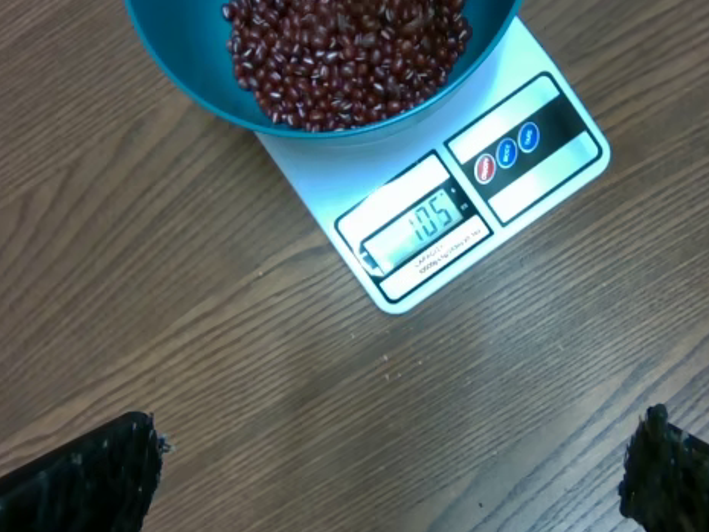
- the scale at (545,60) z distance from camera: 256 millimetres.
- range the display at (427,224) to the spot at (699,25): 195 millimetres.
- depth reading for the display at (427,224): 265 millimetres.
- distance camera to the spot at (163,28): 219 millimetres.
- the spot at (635,307) z-depth: 261 millimetres.
- the spot at (81,509) z-depth: 79 millimetres.
- camera-to-spot at (322,377) distance: 287 millimetres.
